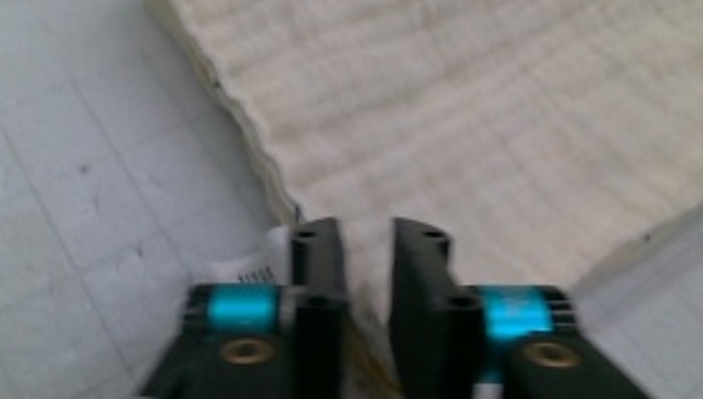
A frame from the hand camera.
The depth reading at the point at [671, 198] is 14cm.
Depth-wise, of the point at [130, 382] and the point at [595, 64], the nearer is the point at [130, 382].
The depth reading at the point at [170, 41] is 15cm.
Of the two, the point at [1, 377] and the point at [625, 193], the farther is the point at [625, 193].
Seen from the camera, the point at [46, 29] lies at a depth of 14cm.
